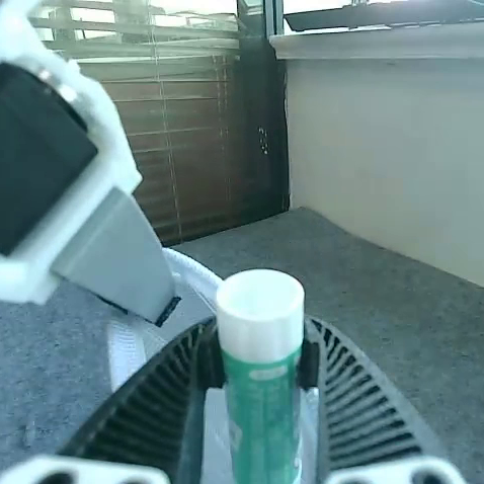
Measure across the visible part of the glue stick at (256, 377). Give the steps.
Physical span ≈ 1.8 cm
Edges: (226, 377), (297, 377)
Span in the image = 297 − 226 = 71 px
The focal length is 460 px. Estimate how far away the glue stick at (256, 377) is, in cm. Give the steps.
Depth = focal length × physical span / span in the image = 460 × 1.8 / 71 = 11.7 cm
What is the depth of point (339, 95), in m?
0.729
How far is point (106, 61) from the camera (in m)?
0.651
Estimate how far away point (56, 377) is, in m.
0.470
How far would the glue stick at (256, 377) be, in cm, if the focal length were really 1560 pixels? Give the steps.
Depth = focal length × physical span / span in the image = 1560 × 1.8 / 71 = 39.5 cm
